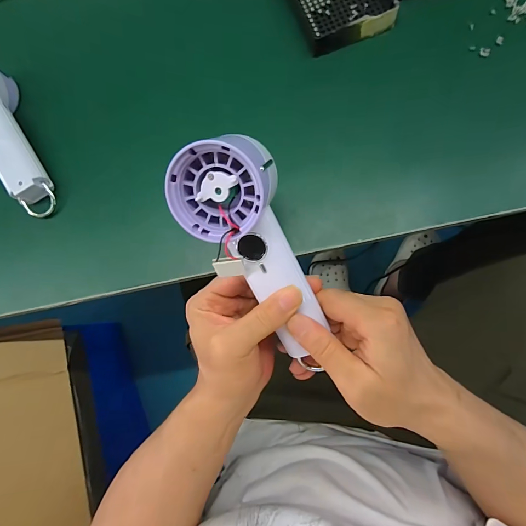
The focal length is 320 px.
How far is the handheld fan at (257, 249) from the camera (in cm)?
23.3
